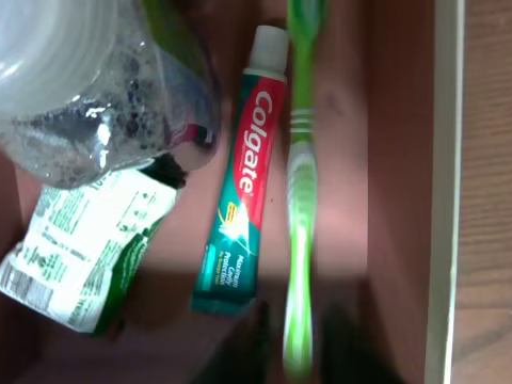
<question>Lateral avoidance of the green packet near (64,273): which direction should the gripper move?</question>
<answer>right</answer>
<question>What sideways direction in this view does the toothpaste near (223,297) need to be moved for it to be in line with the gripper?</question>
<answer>right</answer>
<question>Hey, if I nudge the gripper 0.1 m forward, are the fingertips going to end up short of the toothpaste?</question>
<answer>no</answer>
